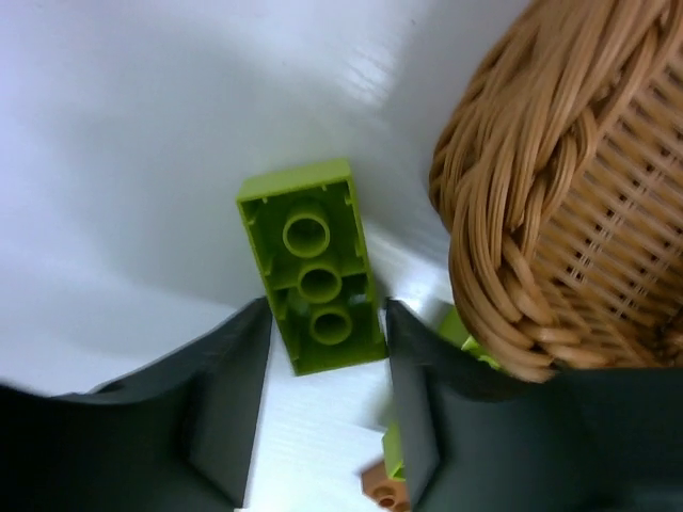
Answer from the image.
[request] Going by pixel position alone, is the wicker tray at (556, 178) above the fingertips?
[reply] Yes.
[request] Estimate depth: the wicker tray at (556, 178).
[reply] The wicker tray sits about 7.2cm away.
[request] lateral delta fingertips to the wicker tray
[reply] Should be 4.3cm to the right.
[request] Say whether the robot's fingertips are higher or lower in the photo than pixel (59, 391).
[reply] The robot's fingertips are higher in the photo.
